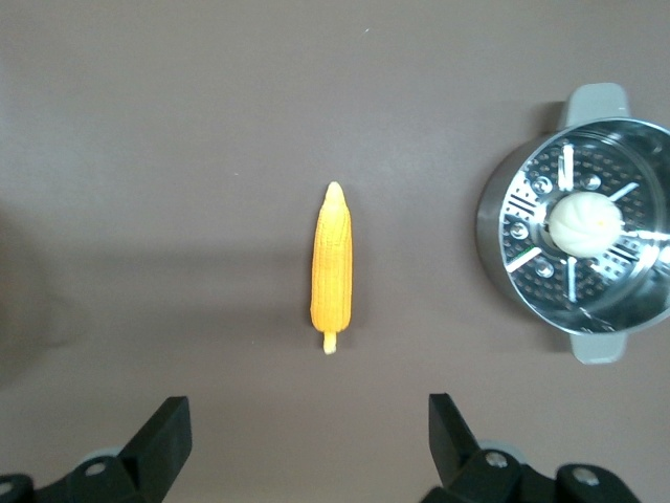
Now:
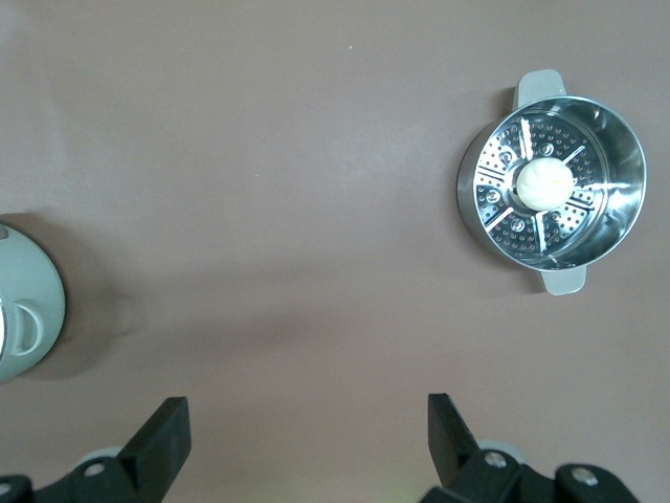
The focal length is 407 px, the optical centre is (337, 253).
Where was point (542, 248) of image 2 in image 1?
[571, 300]
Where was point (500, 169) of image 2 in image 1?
[532, 199]
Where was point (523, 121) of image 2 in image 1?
[567, 144]
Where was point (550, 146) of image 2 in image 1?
[595, 178]
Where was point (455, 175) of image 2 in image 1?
[477, 200]
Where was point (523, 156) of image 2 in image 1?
[562, 187]
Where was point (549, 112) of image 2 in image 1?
[600, 138]
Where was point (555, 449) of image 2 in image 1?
out of view
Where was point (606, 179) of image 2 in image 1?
[659, 228]
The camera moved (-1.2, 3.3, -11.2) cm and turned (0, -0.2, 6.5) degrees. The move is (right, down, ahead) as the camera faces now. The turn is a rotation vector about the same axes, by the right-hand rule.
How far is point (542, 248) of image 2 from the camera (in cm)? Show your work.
In image 1: (571, 300)
Lens distortion: small
Without the rotation = (571, 300) rotated by (0, 0.2, -6.5) degrees = (577, 273)
Parallax in x = 577 - 542 = 35 px
Pixels from centre = 577 - 337 = 240 px
Depth = (focal length * move right - pixels from centre * move ahead) / parallax = (407 * (-1.2) - 240 * (-11.2)) / 35 = (-488.4 - (-2688)) / 35 = 2199.6 / 35 = 62.8 cm
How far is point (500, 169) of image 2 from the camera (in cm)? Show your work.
In image 1: (532, 199)
Lens distortion: small
Without the rotation = (532, 199) rotated by (0, 0.2, -6.5) degrees = (526, 177)
Parallax in x = 526 - 500 = 26 px
Pixels from centre = 526 - 337 = 189 px
Depth = (focal length * move right - pixels from centre * move ahead) / parallax = (407 * (-1.2) - 189 * (-11.2)) / 26 = (-488.4 - (-2116.8)) / 26 = 1628.4 / 26 = 62.6 cm
